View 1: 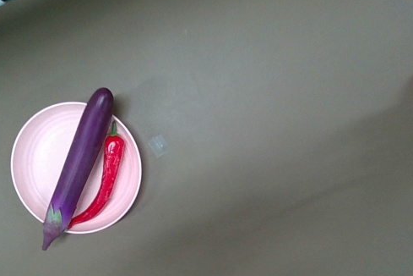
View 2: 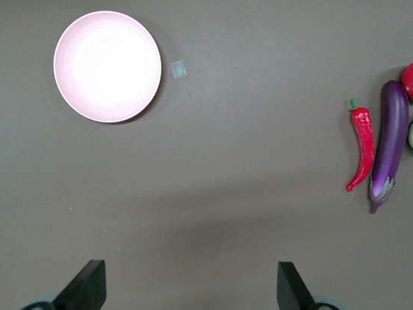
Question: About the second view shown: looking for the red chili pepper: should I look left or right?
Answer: right

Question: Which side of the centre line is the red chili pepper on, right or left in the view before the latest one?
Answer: left

